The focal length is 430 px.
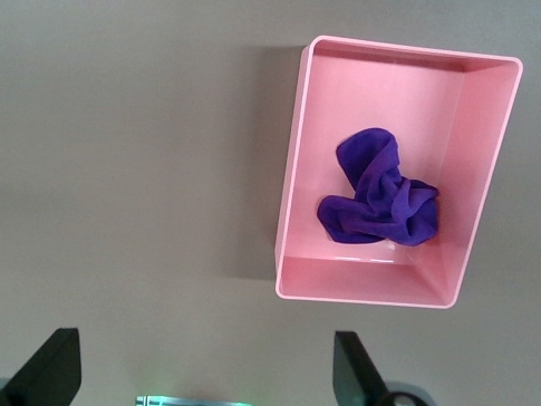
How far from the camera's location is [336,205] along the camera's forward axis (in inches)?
23.88

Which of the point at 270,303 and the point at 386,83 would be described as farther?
the point at 270,303

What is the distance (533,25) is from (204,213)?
0.502 metres

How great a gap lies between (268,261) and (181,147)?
0.214 meters

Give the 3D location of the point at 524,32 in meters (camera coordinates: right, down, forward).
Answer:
(0.331, -0.222, 0.573)

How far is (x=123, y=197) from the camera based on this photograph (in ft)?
1.946

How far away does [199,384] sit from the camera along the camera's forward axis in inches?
28.33

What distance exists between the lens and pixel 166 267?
0.639 metres

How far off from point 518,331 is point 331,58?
21.54 inches

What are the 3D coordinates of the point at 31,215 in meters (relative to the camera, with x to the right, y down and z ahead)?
(-0.339, 0.019, 0.590)

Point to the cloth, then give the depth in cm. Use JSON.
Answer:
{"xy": [379, 206], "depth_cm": 55.7}

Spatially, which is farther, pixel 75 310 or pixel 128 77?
pixel 75 310

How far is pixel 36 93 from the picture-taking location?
0.532 m

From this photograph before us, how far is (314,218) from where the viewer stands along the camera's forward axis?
63.6 cm

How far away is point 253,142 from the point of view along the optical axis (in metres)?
0.586

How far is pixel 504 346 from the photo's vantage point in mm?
750

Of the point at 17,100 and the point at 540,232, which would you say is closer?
the point at 17,100

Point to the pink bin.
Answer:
[293, 171]

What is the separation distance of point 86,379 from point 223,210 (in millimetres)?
373
